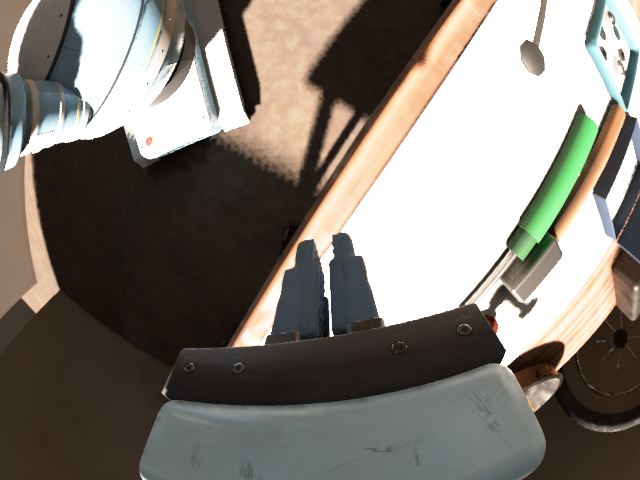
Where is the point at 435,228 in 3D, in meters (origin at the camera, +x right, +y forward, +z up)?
(0.120, 0.241, 0.012)

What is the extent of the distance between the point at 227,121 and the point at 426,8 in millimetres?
963

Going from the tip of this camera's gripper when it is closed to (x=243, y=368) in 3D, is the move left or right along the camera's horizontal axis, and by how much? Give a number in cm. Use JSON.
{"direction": "left", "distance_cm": 2.6}

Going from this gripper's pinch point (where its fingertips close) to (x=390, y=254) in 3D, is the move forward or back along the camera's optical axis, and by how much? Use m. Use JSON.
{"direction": "forward", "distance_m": 0.102}

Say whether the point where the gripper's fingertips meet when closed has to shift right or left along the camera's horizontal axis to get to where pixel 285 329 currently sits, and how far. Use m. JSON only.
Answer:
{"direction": "left", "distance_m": 0.017}

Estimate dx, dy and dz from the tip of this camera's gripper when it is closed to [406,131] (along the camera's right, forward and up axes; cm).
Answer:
(7.4, 5.2, 10.9)

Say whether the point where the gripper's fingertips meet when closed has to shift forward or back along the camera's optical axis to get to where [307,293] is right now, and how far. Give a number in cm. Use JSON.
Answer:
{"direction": "back", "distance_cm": 5.1}

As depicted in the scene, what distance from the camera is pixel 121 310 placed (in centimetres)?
141.5

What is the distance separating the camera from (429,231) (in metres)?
0.243

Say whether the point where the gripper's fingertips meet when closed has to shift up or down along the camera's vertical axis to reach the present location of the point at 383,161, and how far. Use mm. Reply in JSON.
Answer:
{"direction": "up", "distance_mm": 82}

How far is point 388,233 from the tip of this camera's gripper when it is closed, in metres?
0.112

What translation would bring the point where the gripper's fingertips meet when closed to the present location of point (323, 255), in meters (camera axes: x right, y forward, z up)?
(-0.001, 0.104, -0.006)

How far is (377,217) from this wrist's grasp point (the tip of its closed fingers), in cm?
10.3

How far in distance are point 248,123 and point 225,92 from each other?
0.191 m

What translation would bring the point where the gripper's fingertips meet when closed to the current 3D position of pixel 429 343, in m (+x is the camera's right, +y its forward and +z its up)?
(0.022, -0.099, -0.016)

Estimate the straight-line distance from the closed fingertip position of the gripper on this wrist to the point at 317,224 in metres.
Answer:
0.097

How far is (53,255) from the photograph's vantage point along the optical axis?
48.03 inches

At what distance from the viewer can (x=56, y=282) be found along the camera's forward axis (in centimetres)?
135.0

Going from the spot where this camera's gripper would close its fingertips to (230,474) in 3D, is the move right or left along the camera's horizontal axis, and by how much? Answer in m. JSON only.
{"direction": "left", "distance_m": 0.023}

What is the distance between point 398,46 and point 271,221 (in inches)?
37.01
